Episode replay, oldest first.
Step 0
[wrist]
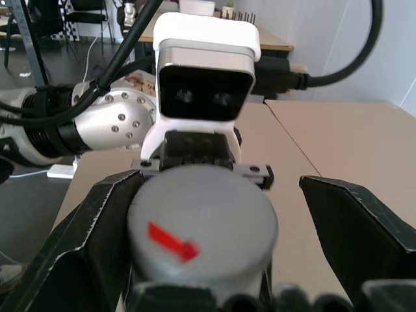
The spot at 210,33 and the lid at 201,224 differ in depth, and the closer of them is the lid at 201,224.
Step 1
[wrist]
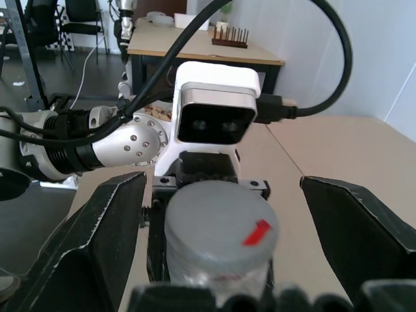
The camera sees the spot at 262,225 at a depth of 10 centimetres.
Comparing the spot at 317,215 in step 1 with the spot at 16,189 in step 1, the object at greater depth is the spot at 16,189 in step 1.
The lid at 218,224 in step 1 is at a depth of 9 centimetres.
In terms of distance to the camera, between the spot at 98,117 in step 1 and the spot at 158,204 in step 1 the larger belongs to the spot at 98,117 in step 1.
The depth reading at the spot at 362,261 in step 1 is 7 centimetres.
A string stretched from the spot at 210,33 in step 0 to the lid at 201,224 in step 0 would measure 8 centimetres.
